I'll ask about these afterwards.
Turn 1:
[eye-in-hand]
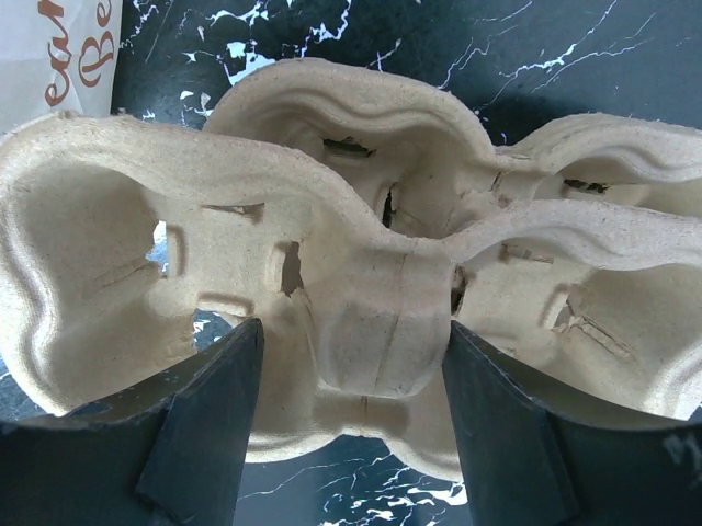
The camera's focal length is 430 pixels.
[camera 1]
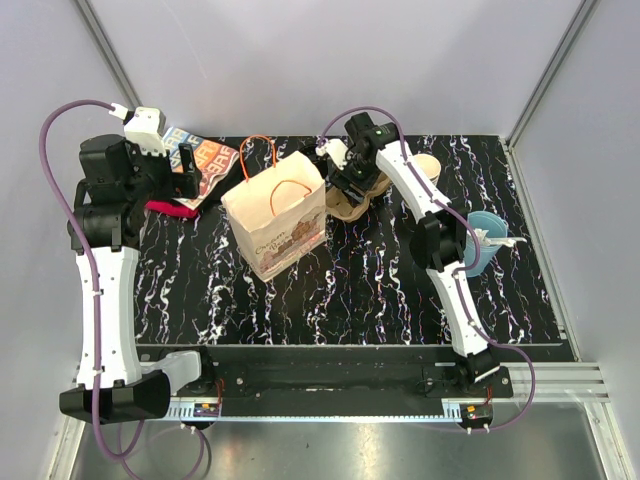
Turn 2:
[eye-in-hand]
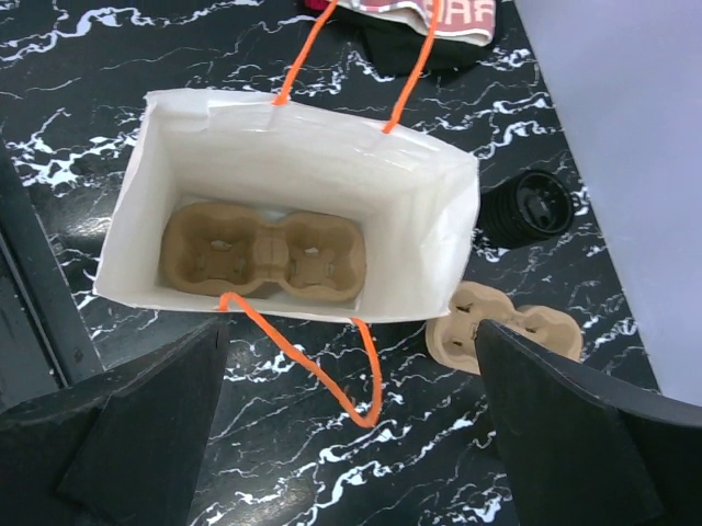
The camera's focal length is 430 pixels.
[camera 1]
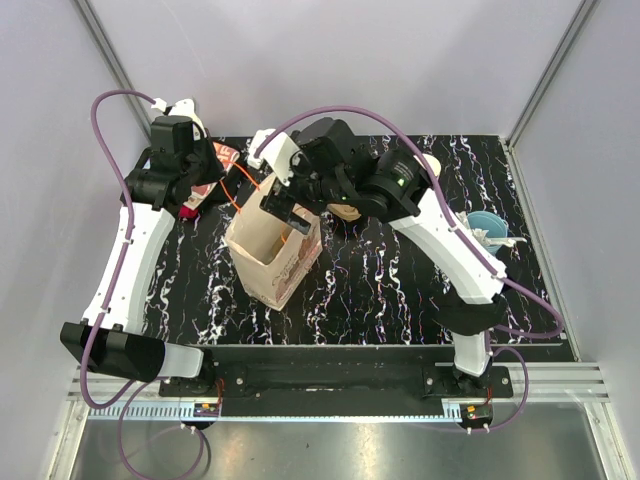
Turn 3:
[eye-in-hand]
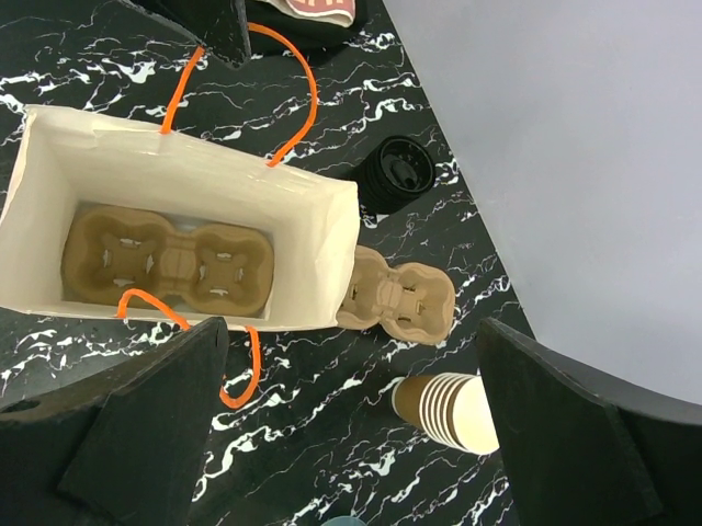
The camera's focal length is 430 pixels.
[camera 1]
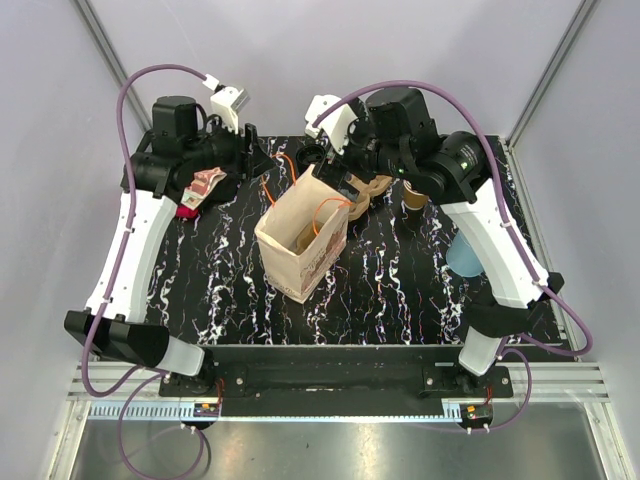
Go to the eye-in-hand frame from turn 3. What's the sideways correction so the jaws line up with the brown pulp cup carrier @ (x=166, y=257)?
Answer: left 21 centimetres
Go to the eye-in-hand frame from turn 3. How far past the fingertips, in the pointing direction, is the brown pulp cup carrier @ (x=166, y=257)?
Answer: 24 centimetres
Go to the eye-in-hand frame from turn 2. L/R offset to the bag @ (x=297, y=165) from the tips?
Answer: left 5 centimetres
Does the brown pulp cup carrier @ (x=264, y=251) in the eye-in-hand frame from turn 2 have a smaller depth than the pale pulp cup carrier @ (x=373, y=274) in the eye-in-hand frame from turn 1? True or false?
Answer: false
